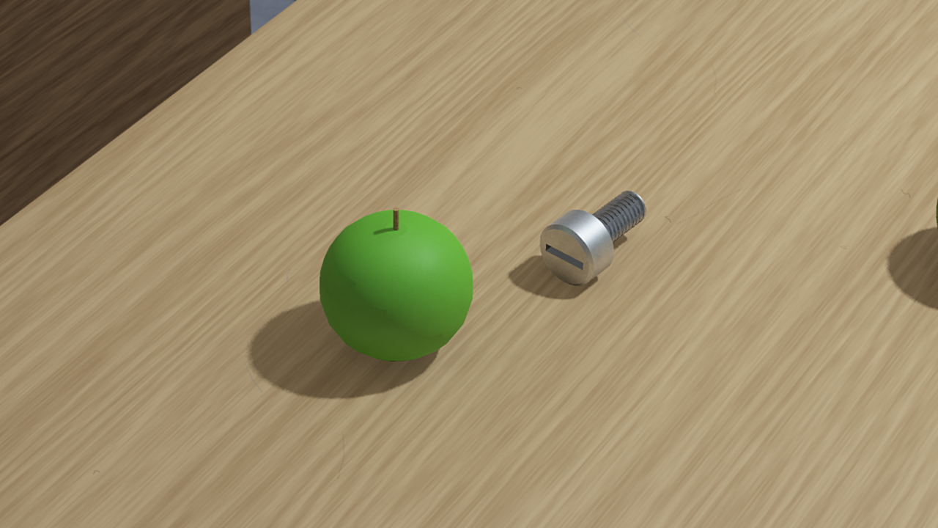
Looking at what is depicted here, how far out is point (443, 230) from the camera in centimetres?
96.6

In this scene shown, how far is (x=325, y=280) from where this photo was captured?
0.962m

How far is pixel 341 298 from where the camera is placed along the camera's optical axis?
953 mm

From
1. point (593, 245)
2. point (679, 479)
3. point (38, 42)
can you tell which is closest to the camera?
point (679, 479)

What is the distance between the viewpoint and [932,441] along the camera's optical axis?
3.114 feet

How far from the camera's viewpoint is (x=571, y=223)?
101.1 centimetres

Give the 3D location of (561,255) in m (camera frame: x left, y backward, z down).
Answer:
(-0.041, -1.021, -0.004)

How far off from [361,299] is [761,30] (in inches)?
13.44

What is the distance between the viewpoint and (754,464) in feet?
3.073

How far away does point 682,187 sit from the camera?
42.71 inches

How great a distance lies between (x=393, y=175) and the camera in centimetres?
108.8

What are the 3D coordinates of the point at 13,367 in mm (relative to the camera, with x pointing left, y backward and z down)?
(191, -976, 44)

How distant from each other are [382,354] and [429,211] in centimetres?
12.3

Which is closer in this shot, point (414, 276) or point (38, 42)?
point (414, 276)

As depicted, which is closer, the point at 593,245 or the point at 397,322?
the point at 397,322

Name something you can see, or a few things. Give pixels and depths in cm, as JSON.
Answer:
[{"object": "bolt", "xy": [588, 238], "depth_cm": 100.8}]

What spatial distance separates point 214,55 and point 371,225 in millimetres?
812

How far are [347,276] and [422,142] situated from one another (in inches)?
6.84
